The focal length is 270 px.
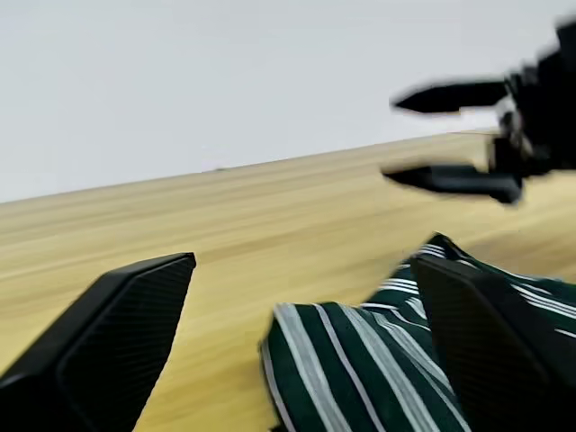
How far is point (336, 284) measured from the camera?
0.871 feet

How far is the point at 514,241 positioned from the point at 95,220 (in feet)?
2.017

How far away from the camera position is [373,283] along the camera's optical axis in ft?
0.861

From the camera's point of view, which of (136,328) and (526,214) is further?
(526,214)

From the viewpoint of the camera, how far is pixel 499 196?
20.7cm

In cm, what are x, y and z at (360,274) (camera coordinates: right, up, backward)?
(7.0, -4.1, -28.1)

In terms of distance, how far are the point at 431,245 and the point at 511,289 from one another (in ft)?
0.909

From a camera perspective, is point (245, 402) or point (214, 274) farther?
point (214, 274)

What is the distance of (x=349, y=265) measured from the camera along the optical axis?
297 millimetres

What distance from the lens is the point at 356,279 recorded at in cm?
27.1

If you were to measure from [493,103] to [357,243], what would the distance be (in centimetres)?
18.7

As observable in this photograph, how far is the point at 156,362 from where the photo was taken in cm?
7.4

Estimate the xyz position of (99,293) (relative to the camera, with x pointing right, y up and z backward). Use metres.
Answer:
(-0.043, -0.013, -0.061)

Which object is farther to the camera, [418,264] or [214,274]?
[214,274]

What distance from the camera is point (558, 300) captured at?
222 mm

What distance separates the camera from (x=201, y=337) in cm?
21.9

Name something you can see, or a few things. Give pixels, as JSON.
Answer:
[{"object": "wall", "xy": [269, 72]}]

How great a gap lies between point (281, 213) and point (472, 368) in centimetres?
39.1
